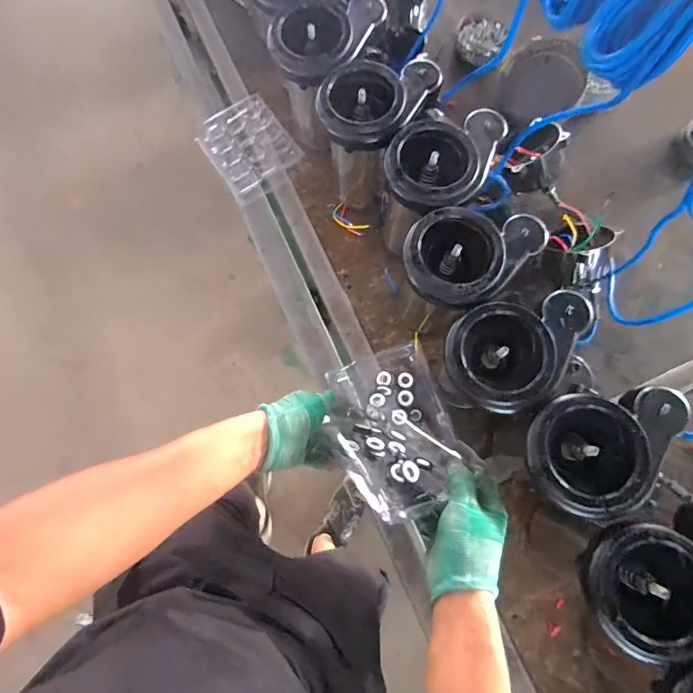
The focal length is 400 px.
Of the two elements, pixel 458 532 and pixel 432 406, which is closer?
pixel 458 532

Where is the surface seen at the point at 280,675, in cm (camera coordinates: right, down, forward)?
(-5.6, 27.6, 33.8)

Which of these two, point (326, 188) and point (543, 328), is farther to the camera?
point (326, 188)

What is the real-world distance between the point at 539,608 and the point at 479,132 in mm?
615

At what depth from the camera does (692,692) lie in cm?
35.1

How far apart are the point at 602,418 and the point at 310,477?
107.1cm

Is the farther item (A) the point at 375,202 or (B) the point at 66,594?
(A) the point at 375,202

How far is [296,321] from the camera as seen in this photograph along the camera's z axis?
65.1cm

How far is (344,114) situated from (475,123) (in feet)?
0.548

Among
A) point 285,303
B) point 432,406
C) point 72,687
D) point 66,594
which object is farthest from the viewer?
point 285,303

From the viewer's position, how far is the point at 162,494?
36.2 centimetres

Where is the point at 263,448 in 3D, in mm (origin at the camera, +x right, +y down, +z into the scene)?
(-89, 109, 432)

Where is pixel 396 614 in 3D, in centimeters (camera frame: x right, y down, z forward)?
(9.8, 52.9, 79.4)

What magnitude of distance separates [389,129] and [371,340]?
28.7 centimetres

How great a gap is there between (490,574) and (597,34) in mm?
487

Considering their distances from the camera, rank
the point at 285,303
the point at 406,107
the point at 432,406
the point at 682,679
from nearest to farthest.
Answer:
the point at 682,679 < the point at 406,107 < the point at 432,406 < the point at 285,303

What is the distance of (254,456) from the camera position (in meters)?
0.428

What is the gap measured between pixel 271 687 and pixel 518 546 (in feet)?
1.219

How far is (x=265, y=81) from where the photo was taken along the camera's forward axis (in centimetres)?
76.5

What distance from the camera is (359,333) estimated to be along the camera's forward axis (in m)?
0.621

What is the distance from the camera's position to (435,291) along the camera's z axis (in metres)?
0.457

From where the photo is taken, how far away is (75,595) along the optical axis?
31.1cm

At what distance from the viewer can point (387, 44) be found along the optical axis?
664 mm
